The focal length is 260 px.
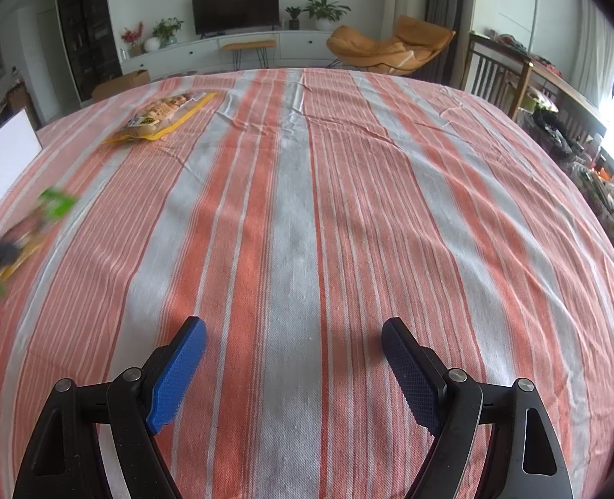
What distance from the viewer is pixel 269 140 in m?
0.23

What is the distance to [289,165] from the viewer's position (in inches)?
8.11

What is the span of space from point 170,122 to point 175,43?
2.85 meters

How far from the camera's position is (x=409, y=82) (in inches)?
16.08

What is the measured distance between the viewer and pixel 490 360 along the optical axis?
4.33 inches

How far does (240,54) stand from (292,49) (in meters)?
0.51

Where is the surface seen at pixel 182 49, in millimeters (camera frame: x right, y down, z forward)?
(-1209, -2014, 1875)

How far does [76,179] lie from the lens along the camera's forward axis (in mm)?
207

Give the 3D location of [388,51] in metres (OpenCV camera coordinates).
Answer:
(0.513, -1.195, 1.219)

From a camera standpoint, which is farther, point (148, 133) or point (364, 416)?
point (148, 133)

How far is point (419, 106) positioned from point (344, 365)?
36.3 centimetres

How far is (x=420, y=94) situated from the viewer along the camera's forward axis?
360mm

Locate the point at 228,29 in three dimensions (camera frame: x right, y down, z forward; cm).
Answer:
(-75.4, -223.7, 191.0)

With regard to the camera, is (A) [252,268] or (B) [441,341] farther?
(A) [252,268]

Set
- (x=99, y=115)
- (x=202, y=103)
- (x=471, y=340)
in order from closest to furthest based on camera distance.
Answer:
(x=471, y=340)
(x=202, y=103)
(x=99, y=115)

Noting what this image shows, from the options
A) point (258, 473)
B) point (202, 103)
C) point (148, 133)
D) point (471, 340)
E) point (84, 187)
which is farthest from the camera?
point (202, 103)

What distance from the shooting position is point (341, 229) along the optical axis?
0.17 metres

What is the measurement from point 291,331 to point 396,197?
0.13m

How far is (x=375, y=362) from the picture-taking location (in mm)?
115

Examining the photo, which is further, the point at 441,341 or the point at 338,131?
the point at 338,131

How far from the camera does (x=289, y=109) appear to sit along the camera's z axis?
0.28 m

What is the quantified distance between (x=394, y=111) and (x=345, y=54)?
157.3 cm

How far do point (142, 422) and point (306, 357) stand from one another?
8.1 cm
